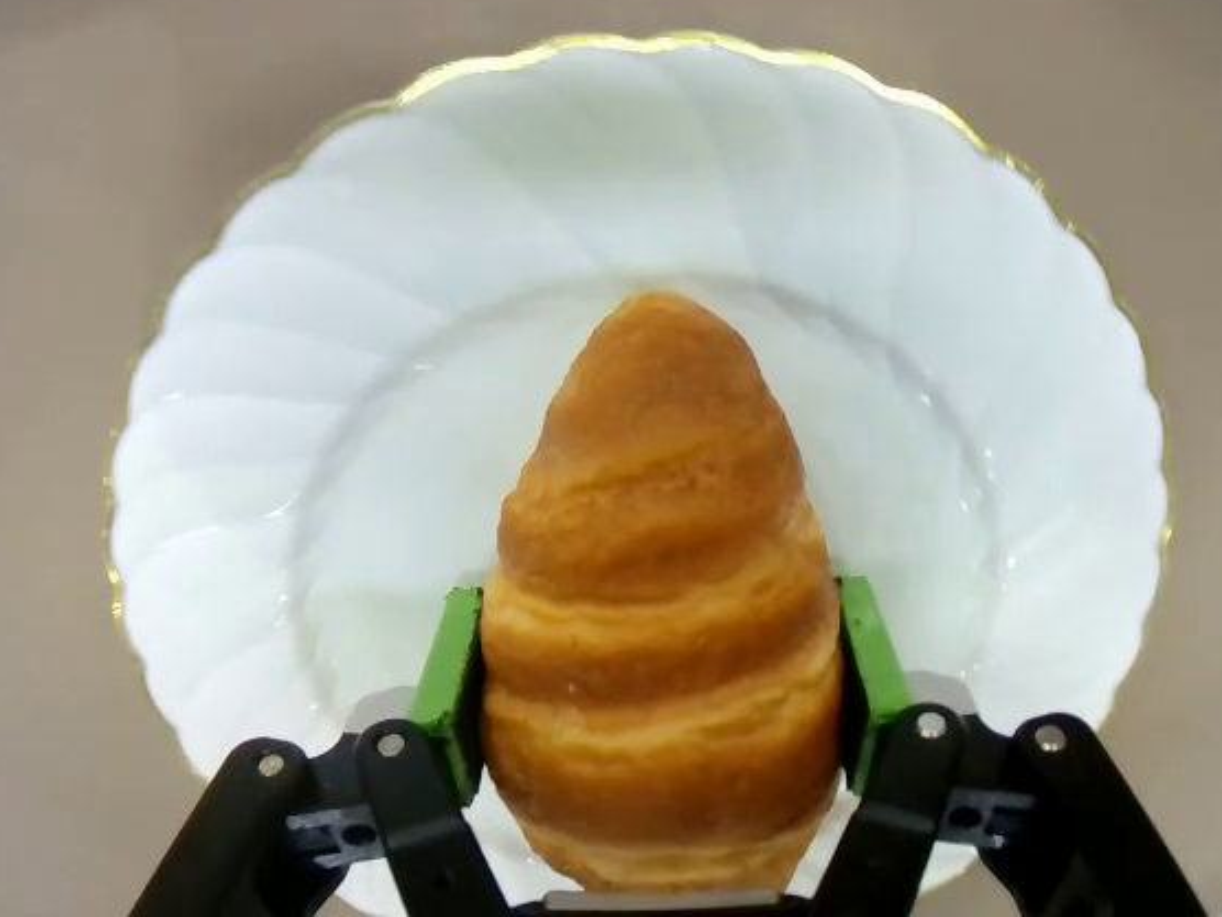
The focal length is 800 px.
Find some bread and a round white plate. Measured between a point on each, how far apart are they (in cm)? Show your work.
Bread: at (664, 612), depth: about 11.6 cm
Round white plate: at (361, 348), depth: about 13.0 cm
Difference in the image plane: about 6.5 cm
Depth difference = 13.0 - 11.6 = 1.4 cm
Distance = sqrt(difference in the image plane^2 + depth difference^2) = sqrt(6.5^2 + 1.4^2) = 6.6 cm
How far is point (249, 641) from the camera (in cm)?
14.8
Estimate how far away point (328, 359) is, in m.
0.131
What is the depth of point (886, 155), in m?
0.119
